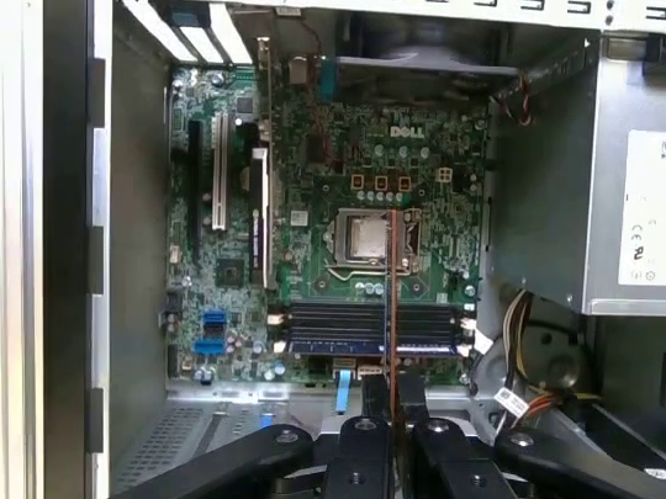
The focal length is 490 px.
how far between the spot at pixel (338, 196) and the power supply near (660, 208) 8.5 inches.
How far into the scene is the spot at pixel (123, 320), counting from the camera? 12.1 inches.
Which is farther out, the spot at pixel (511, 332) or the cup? Not in view.
